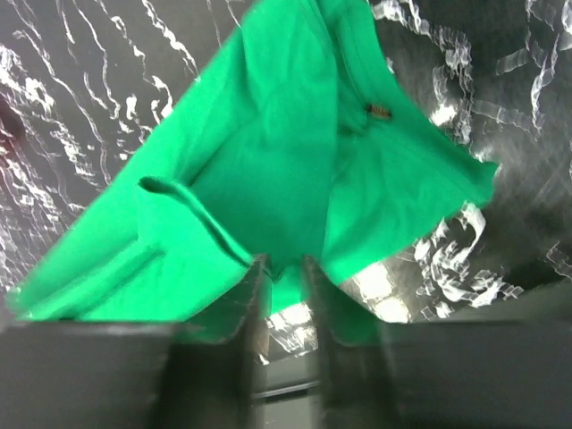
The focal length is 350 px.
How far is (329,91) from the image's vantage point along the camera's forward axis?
226 millimetres

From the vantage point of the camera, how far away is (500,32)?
200mm

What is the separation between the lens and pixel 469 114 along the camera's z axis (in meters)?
0.218

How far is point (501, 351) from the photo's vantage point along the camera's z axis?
0.033 meters

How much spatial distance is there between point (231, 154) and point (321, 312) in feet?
0.679

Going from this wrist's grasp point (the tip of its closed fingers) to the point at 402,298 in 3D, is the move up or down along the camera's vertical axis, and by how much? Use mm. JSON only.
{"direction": "down", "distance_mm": 43}

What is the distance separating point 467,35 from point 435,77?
2.8cm

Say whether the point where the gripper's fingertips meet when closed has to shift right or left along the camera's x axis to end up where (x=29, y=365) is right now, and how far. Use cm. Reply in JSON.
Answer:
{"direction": "left", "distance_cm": 2.2}

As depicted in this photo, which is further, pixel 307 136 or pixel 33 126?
pixel 33 126

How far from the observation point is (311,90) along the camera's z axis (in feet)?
0.755

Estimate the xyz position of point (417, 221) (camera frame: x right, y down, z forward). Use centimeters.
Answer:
(8.6, 0.2, 23.5)

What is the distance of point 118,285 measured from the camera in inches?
16.16

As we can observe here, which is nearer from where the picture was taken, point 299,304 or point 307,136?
point 307,136

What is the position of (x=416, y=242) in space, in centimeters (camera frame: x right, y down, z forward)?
(9.2, 1.8, 25.4)

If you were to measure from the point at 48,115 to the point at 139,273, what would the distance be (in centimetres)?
20.3

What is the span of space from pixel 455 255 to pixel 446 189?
5.4 cm

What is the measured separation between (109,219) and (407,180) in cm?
31.8

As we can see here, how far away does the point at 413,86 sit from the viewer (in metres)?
0.227

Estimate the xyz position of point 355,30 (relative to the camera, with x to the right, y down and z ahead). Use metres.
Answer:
(0.043, -0.122, 0.226)

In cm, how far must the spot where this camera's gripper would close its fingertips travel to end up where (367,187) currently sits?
11.8

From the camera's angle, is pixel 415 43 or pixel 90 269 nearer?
pixel 415 43

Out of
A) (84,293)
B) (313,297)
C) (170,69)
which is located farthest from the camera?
(84,293)

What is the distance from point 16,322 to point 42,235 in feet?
0.694

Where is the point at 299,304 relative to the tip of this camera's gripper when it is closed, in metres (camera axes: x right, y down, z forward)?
(0.011, 0.058, 0.165)

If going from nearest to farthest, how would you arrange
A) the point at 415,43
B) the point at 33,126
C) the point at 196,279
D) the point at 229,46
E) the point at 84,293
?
the point at 415,43
the point at 229,46
the point at 196,279
the point at 33,126
the point at 84,293

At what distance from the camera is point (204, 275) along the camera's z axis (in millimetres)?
346

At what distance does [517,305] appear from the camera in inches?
9.38
